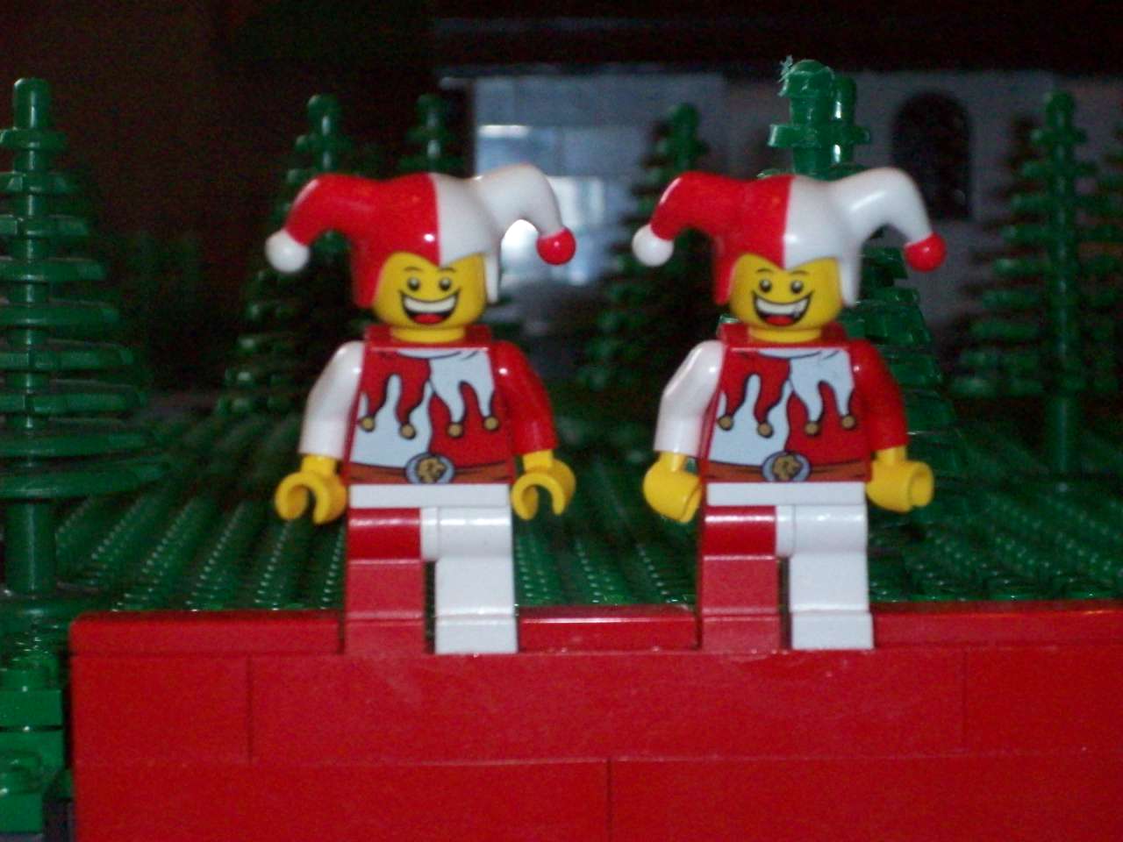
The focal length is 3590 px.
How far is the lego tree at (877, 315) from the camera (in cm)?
39.2
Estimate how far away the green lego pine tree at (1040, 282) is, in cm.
56.2
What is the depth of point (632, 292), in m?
0.598
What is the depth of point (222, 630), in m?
0.325
